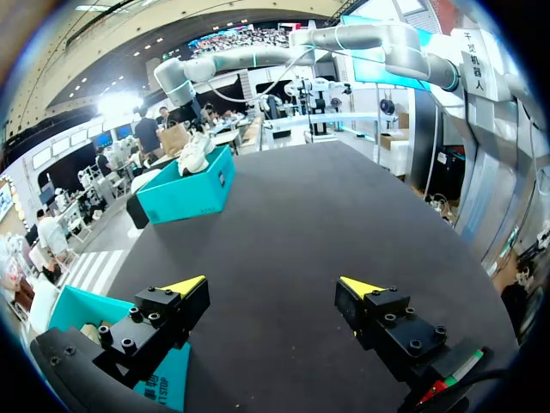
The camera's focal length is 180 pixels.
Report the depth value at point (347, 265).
about 0.32 metres
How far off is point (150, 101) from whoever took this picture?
about 4.74 metres
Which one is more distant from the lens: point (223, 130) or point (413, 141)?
point (223, 130)
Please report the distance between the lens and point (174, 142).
about 1.92 metres
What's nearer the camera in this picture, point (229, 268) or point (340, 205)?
point (229, 268)
